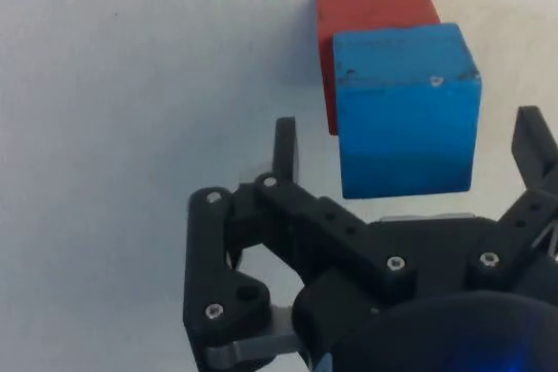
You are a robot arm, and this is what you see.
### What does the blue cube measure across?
Approx. 4.9 cm

